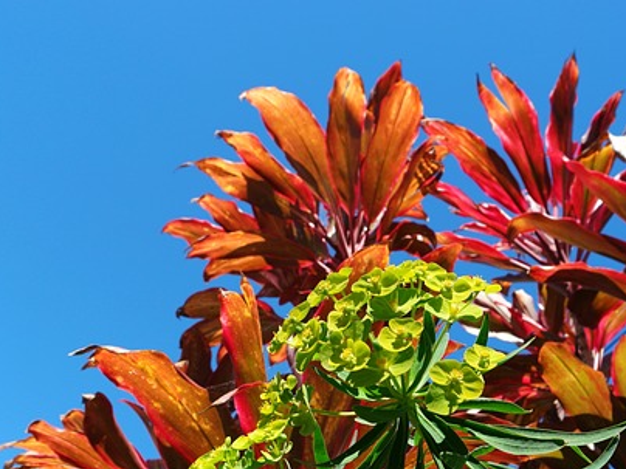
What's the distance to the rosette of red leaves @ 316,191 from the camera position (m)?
2.10
